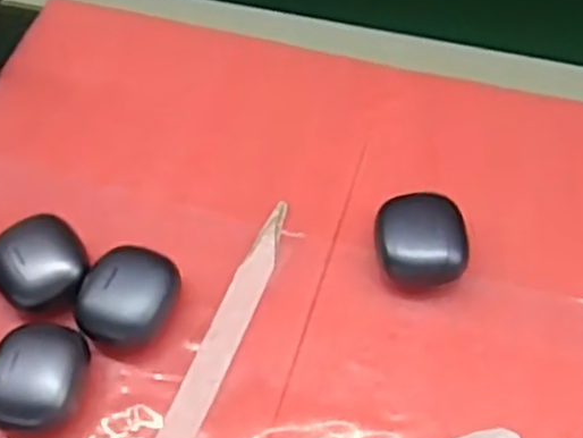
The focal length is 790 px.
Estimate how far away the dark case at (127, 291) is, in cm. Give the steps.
Endpoints: (76, 296), (178, 296)
Real size ≈ 5.6 cm
Apparent size = 178 − 76 = 102 px
Distance from the camera = focal length × real size / apparent size = 790 × 5.6 / 102 = 43.4 cm
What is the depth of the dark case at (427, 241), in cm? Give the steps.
Endpoints: (421, 192), (421, 292)
Real size ≈ 5.7 cm
Apparent size = 292 − 192 = 100 px
Distance from the camera = focal length × real size / apparent size = 790 × 5.7 / 100 = 45.0 cm
